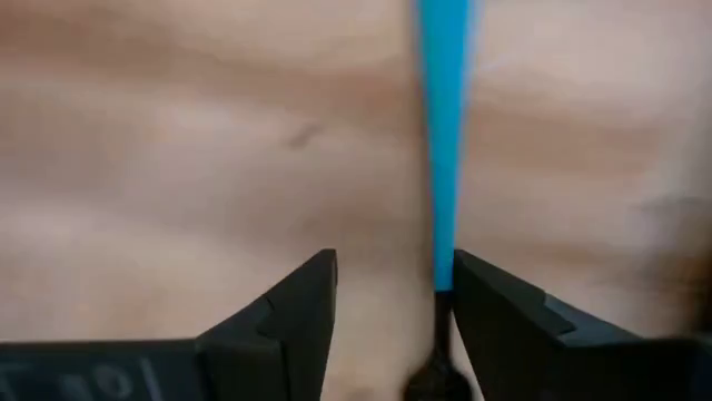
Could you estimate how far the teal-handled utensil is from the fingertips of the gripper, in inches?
I estimate 1.6 inches.
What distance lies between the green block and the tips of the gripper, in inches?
I can't answer that: there isn't a green block in the photo.
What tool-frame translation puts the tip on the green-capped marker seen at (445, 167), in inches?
I can't answer that: there isn't a green-capped marker in the photo.
